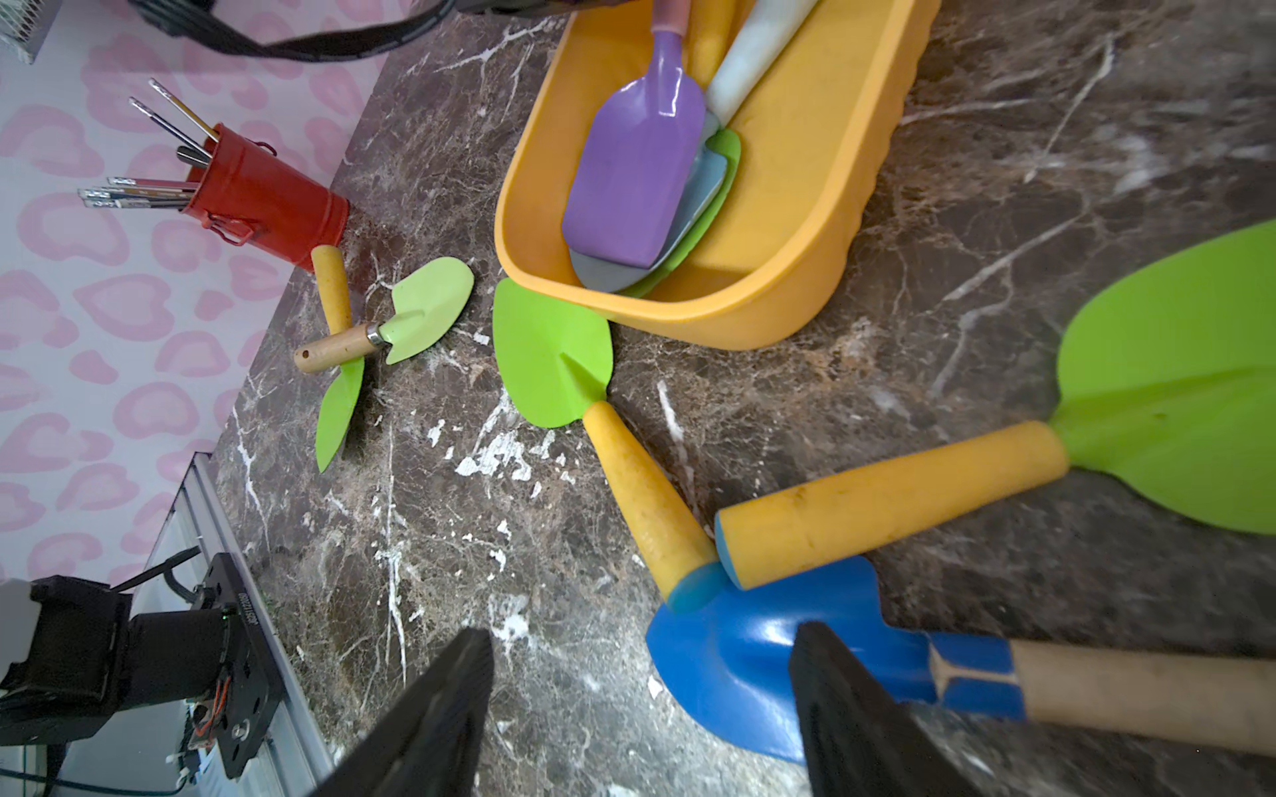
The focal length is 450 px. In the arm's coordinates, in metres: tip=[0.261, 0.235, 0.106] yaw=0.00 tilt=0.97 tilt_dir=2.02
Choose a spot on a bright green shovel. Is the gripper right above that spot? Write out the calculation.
Bright green shovel: at (1140, 380)
Where the gripper would land: (760, 628)
Error right in the image ≈ 0.118 m
Error up in the image ≈ 0.066 m
Image right, in the arm's axes = (cos(yaw), sin(yaw)) = (cos(0.00), sin(0.00)) = (1.000, 0.000)
Image up, in the arm's axes = (-sin(yaw), cos(yaw)) = (0.000, 1.000)
Move = error right × image right + error up × image up = 0.118 × (1.000, 0.000) + 0.066 × (0.000, 1.000) = (0.118, 0.066) m
Goal = tip + move = (0.261, 0.235) + (0.118, 0.066) = (0.379, 0.301) m
Distance to move = √(0.118² + 0.066²) = 0.135 m
Lined up (within 0.02 m)? 0.135 ≥ 0.02, so no
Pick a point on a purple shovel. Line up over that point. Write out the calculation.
Purple shovel: at (644, 134)
Where the gripper would land: (760, 628)
Error right in the image ≈ -0.027 m
Error up in the image ≈ 0.208 m
Image right, in the arm's axes = (cos(yaw), sin(yaw)) = (cos(0.00), sin(0.00)) = (1.000, 0.000)
Image up, in the arm's axes = (-sin(yaw), cos(yaw)) = (0.000, 1.000)
Move = error right × image right + error up × image up = -0.027 × (1.000, 0.000) + 0.208 × (0.000, 1.000) = (-0.027, 0.208) m
Goal = tip + move = (0.261, 0.235) + (-0.027, 0.208) = (0.234, 0.443) m
Distance to move = √((-0.027)² + 0.208²) = 0.210 m
Lined up already (within 0.02 m)? 0.210 ≥ 0.02, so no
